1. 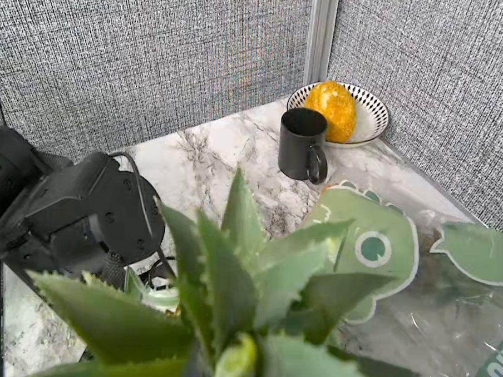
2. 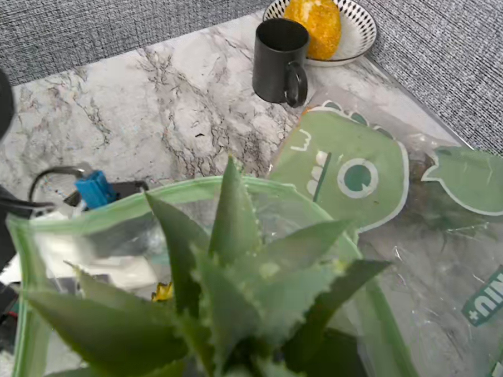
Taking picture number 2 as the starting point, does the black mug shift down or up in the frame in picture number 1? down
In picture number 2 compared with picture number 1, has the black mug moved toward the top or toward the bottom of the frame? toward the top
